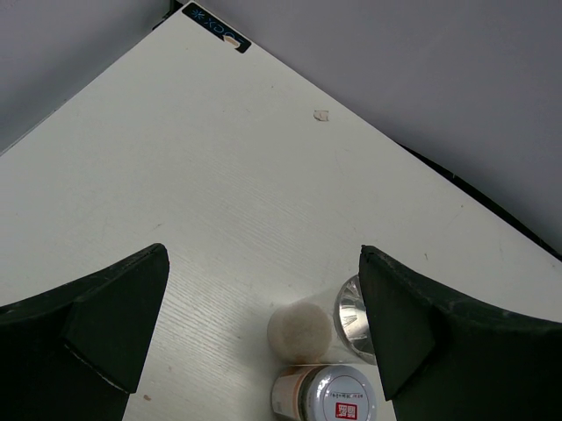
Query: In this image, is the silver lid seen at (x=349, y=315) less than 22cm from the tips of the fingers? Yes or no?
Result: yes
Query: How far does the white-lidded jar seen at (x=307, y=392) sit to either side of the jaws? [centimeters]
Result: Maybe 3.3cm to the right.
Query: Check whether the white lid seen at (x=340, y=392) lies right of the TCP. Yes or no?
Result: yes
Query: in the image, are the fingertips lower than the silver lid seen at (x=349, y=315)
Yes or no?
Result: No.
